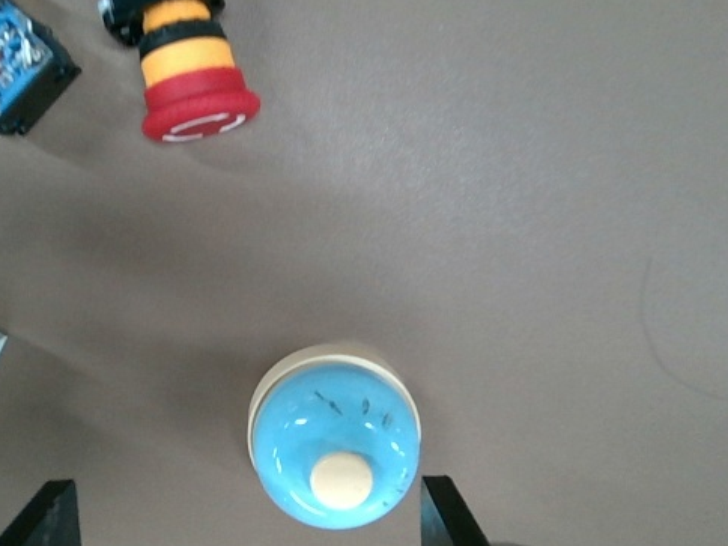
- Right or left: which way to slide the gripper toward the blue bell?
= right
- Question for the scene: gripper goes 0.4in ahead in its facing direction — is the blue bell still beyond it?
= yes
